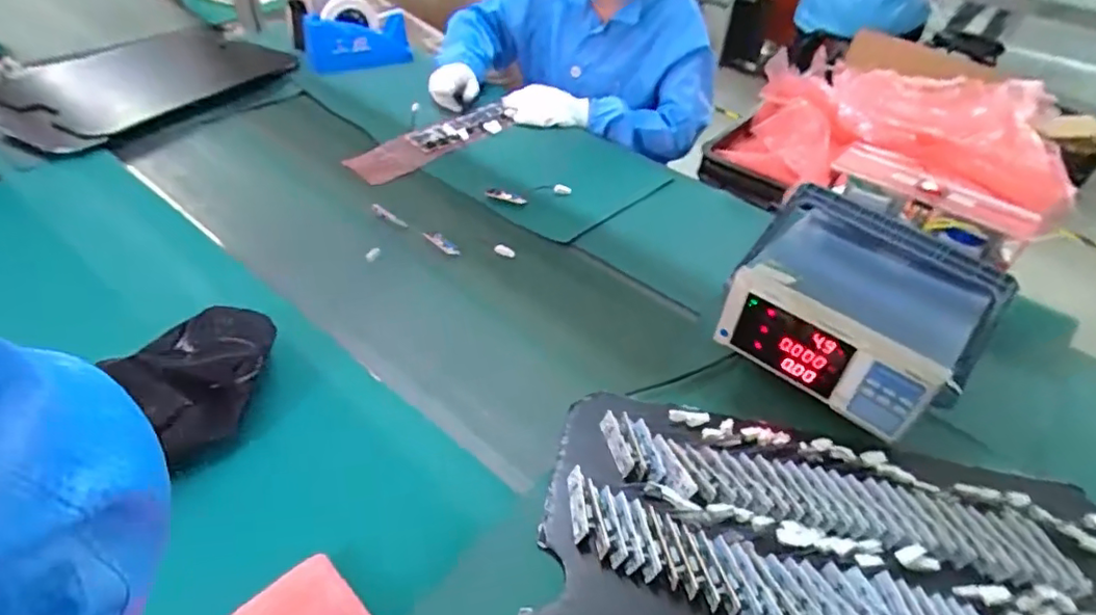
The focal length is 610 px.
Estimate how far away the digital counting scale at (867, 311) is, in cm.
67.6
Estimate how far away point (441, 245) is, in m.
0.883
